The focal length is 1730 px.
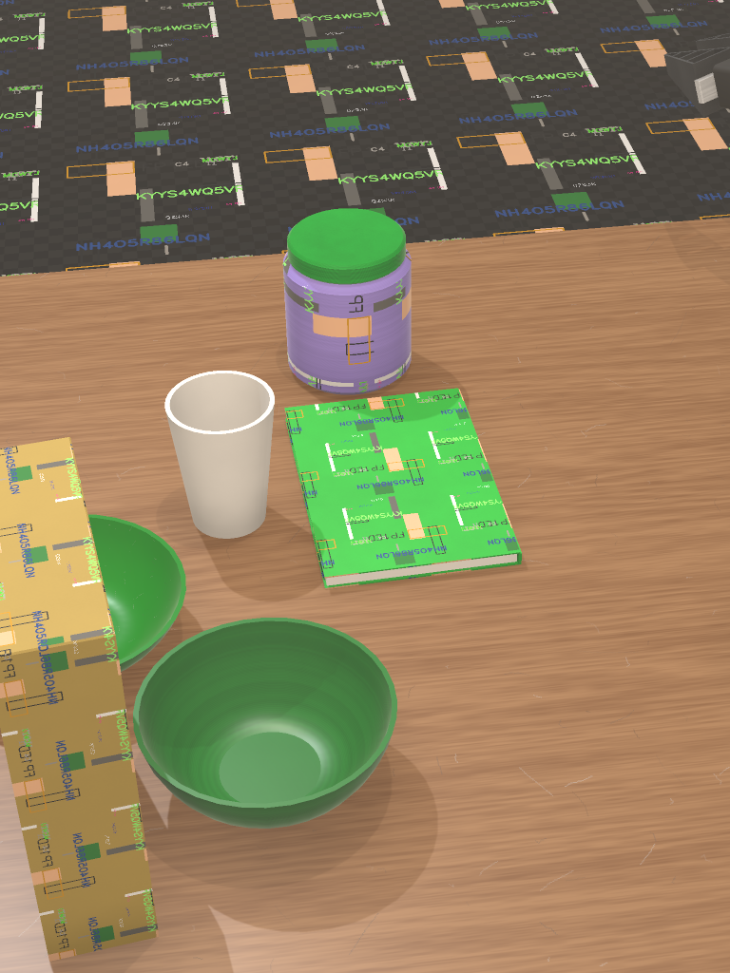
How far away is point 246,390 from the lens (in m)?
1.092

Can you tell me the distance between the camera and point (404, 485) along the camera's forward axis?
1.127m

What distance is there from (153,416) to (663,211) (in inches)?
65.68

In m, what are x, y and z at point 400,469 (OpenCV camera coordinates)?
(0.024, -0.011, 1.140)

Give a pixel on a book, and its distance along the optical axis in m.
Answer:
(398, 488), 1.124 m

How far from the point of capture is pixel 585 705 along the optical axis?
98.2 centimetres

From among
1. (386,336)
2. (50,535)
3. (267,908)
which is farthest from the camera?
(386,336)

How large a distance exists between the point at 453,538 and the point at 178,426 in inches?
7.34

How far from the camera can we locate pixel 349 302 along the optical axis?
3.842 ft

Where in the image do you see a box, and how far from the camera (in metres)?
(67, 712), 0.752 metres

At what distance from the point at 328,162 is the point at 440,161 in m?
0.186

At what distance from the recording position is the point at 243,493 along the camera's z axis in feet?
3.540

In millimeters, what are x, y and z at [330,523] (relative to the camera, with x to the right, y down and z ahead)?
(-22, 23, 1098)

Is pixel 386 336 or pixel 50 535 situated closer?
pixel 50 535

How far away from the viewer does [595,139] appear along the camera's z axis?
2907 mm

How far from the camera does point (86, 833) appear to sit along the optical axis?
31.55 inches

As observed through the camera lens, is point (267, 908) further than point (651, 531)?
No

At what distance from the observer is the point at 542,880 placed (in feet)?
2.902

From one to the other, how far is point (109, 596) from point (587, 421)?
35.9cm
